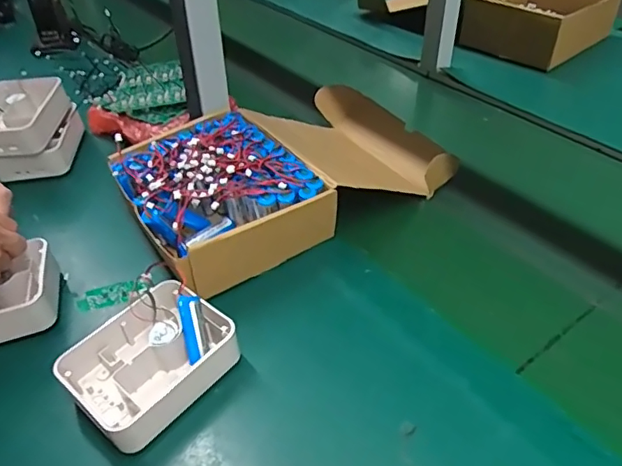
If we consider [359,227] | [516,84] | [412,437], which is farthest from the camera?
[516,84]

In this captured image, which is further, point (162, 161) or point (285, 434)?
point (162, 161)

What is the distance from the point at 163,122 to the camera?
0.711m

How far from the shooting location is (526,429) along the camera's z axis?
0.419 metres

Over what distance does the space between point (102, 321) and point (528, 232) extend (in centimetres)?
47.3

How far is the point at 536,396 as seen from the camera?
1.454 feet

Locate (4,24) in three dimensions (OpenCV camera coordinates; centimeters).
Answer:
(-65.7, -44.8, 114.2)

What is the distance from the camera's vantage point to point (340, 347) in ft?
1.575

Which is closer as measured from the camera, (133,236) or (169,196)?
(169,196)

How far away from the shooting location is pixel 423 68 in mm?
919

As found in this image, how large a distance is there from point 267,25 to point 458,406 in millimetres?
965

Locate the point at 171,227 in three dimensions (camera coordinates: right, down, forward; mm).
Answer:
(-144, -6, 550)

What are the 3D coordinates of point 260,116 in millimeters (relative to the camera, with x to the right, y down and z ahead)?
(-65, -151, 692)

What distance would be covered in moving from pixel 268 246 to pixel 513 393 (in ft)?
0.856

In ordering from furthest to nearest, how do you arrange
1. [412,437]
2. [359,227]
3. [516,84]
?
[516,84], [359,227], [412,437]

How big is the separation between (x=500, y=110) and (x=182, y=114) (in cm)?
46.8

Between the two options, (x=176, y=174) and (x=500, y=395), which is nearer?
(x=500, y=395)

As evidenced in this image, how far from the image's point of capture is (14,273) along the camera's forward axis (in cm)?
51.8

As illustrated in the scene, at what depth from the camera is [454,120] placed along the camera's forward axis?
86.6 centimetres

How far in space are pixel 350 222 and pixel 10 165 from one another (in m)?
0.443

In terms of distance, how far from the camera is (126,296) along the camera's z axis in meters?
0.490

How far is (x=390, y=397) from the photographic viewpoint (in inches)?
17.45

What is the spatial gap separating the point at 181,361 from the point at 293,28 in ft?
3.046
